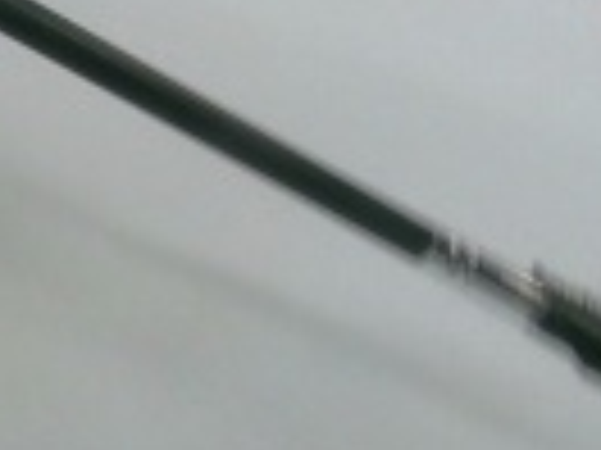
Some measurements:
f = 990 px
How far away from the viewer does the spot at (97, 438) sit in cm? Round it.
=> 22 cm
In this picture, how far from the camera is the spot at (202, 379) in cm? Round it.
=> 24 cm
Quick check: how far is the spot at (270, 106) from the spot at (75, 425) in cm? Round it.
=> 14 cm
